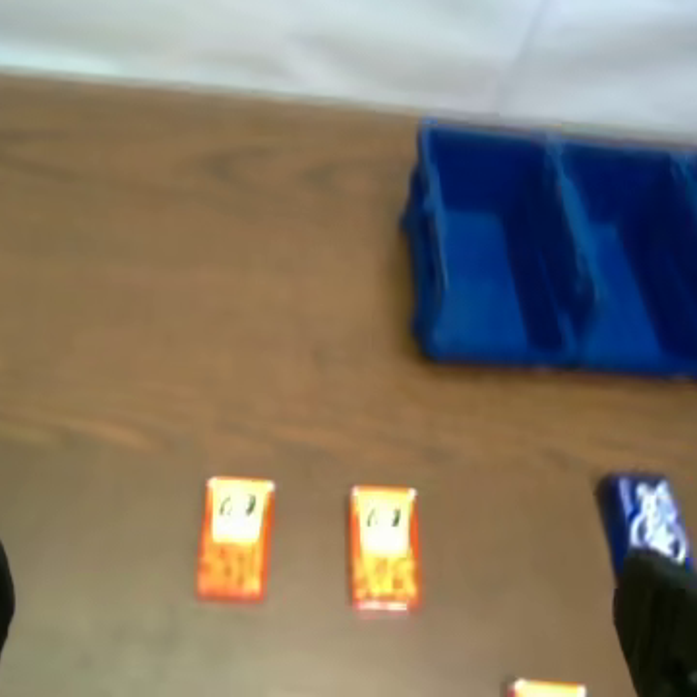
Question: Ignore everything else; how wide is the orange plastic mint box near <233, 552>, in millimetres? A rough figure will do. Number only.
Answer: 36

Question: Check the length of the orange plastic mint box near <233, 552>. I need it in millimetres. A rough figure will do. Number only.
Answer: 65

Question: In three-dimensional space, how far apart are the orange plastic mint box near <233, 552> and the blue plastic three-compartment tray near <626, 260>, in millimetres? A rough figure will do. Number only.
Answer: 380

